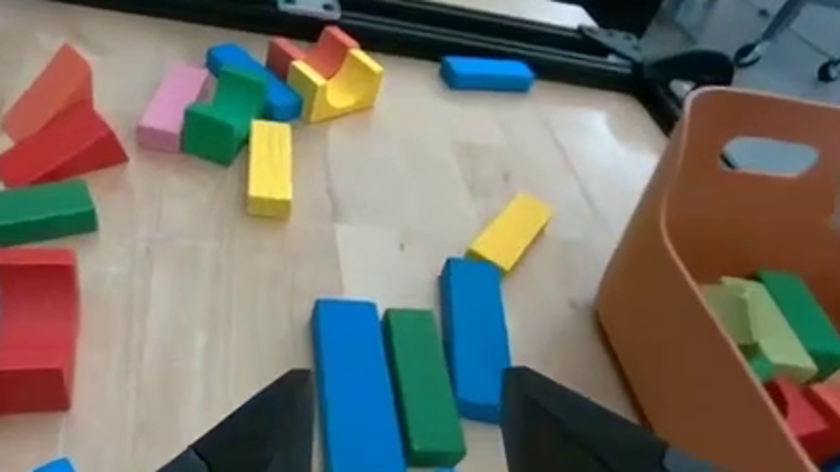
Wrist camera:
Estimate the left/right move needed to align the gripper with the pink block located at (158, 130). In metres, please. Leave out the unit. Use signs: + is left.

0.113

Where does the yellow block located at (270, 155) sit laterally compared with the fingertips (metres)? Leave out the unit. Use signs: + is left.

0.053

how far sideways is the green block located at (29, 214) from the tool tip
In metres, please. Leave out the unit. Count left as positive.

0.153

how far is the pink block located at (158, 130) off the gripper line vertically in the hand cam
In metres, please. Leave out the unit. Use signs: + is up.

0.016

